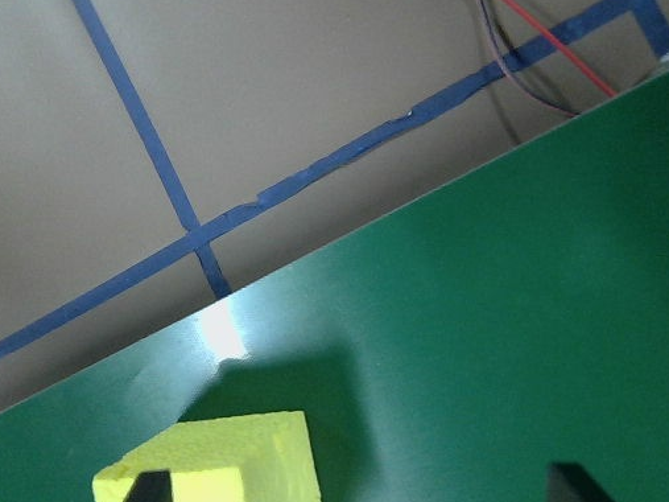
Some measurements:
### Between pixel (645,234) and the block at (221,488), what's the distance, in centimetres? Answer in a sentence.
Between pixel (645,234) and the block at (221,488), the distance is 16.3 centimetres.

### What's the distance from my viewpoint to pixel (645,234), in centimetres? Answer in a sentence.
Looking through the camera, pixel (645,234) is about 20.9 centimetres away.

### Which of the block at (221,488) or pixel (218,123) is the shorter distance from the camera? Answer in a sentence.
Of the block at (221,488) and pixel (218,123), the lower depth value goes to the block at (221,488).

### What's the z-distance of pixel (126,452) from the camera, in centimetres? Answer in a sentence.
The camera sees pixel (126,452) at a depth of 26.8 centimetres.

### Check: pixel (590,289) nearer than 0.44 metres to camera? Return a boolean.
true

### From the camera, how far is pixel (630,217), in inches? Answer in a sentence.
The camera is separated from pixel (630,217) by 8.3 inches.

